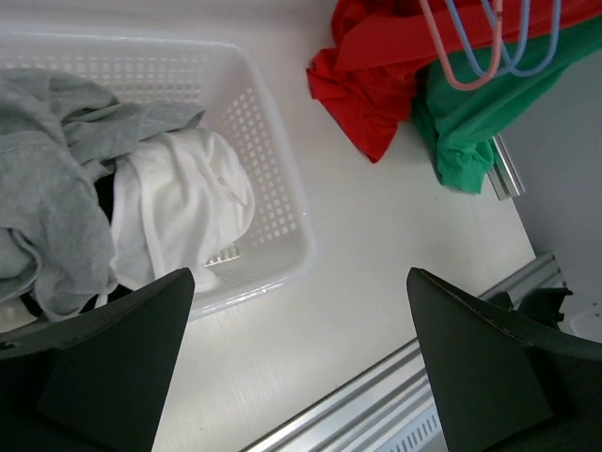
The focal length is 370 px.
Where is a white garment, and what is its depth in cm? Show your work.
Pixel: (184, 200)
Endpoints: (114, 207), (253, 213)
Span in the image = √((253 − 114)² + (213 − 207)²) = 139 px
Actual span ≈ 11.9 cm
Depth = focal length × actual span ÷ span in the image = 370 × 11.9 ÷ 139 = 31.7 cm
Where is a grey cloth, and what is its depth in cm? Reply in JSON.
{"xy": [47, 165], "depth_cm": 26.0}
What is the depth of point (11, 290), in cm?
27.5
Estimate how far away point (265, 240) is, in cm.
41.9
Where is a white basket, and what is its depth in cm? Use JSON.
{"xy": [216, 75], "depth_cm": 40.7}
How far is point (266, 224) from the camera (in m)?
0.414
